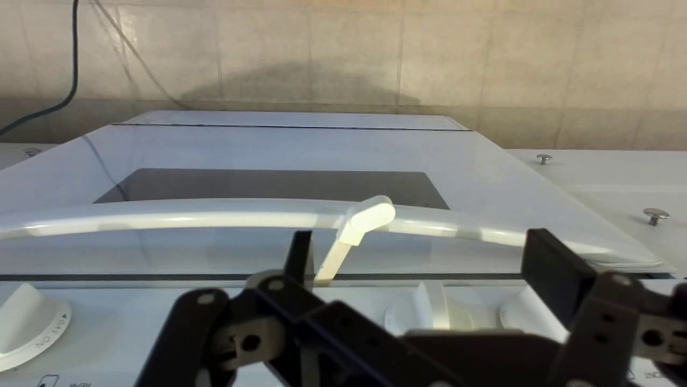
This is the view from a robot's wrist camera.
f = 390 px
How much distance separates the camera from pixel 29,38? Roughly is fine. Somewhere near 96cm.
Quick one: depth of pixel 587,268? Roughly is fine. Roughly 13cm from the viewpoint.
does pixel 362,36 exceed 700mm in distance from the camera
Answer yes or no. Yes.
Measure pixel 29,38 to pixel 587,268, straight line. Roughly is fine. That's roughly 125cm.
